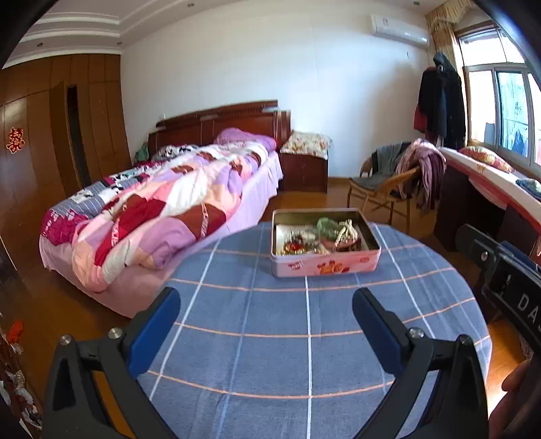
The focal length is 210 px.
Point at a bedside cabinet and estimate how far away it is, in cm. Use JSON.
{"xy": [304, 169], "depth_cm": 212.5}
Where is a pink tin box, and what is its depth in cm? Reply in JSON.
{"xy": [326, 265], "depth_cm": 34.0}
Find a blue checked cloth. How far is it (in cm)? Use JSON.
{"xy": [304, 338], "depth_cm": 24.8}
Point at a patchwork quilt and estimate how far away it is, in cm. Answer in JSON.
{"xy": [162, 209], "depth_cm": 83.4}
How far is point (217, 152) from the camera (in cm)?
175.5
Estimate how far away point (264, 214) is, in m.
1.88
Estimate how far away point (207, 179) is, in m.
0.97
